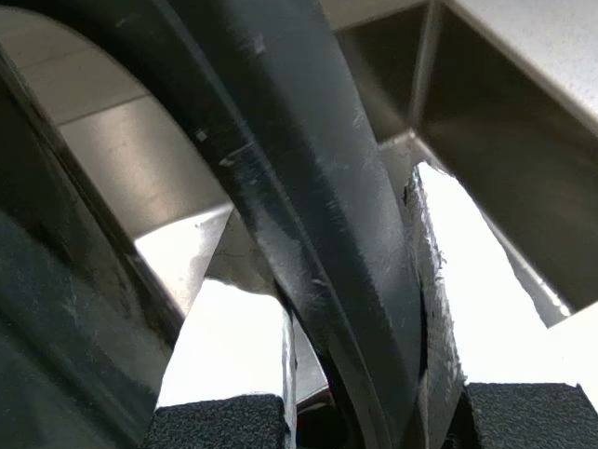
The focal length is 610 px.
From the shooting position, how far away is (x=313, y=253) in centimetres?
7.5

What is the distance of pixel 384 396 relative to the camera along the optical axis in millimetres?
93

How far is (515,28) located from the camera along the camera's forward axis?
0.668 m

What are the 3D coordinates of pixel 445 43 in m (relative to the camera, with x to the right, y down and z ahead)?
(0.176, -0.218, 0.727)

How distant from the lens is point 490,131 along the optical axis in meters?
0.716

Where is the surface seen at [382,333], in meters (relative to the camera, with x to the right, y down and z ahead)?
(0.012, 0.015, 0.084)

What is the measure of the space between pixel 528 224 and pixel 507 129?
4.59 inches

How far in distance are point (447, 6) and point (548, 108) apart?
7.05 inches

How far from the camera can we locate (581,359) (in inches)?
16.76

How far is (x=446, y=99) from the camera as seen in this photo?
77.1 centimetres

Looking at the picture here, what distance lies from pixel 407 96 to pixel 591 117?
0.266 metres

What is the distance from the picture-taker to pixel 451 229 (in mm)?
98

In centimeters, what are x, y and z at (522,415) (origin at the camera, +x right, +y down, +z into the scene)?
(2.6, 2.2, 7.0)

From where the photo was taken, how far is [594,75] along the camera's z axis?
616 mm

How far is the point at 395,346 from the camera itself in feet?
0.285
